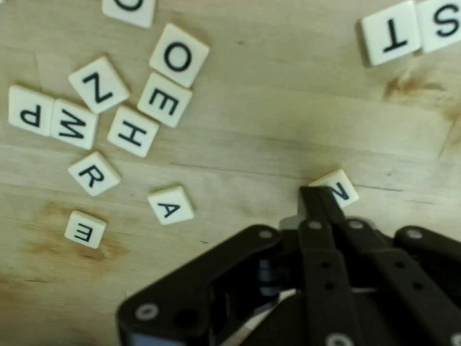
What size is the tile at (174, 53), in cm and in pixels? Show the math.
True span ≈ 1.9 cm
Endpoints: (157, 44), (200, 67)
Span in the image = √((200 - 157)² + (67 - 44)²) = 49 px
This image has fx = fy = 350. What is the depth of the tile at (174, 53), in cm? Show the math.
Depth = focal length × true span / span in the image = 350 × 1.9 / 49 = 13.6 cm
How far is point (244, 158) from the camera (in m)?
0.168
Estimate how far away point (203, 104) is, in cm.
15.5
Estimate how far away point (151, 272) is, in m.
0.211
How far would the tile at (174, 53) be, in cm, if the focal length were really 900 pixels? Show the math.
Depth = focal length × true span / span in the image = 900 × 1.9 / 49 = 34.9 cm
